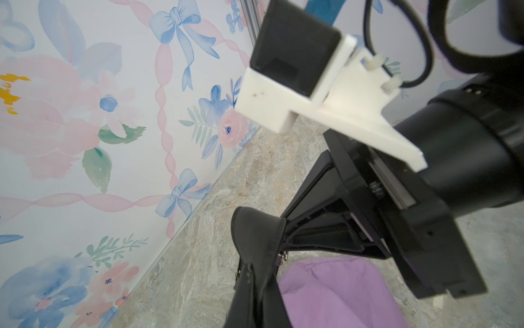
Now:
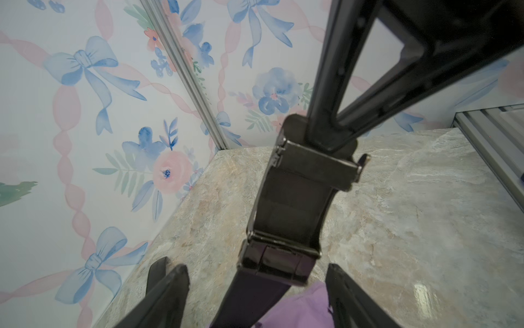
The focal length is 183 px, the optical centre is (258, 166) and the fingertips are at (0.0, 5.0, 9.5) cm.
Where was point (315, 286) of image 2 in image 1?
[353, 257]
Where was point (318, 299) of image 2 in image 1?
[354, 266]
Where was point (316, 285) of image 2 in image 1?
[354, 255]
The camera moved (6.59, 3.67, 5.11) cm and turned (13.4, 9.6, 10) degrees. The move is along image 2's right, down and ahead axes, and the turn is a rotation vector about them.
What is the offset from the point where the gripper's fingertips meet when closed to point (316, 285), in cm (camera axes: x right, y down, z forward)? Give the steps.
Match in image 1: (354, 255)
Lens distortion: small, but non-square pixels can throw off triangulation
Depth by eye: about 29.4 cm
Right of the camera: about 9.5 cm
Down from the camera: about 17.7 cm
Offset = (right, down, depth) - fingertips = (9.5, 17.7, 29.4) - (0.0, 5.0, 9.5) = (9.5, 12.7, 19.9) cm
Between the fingers? no
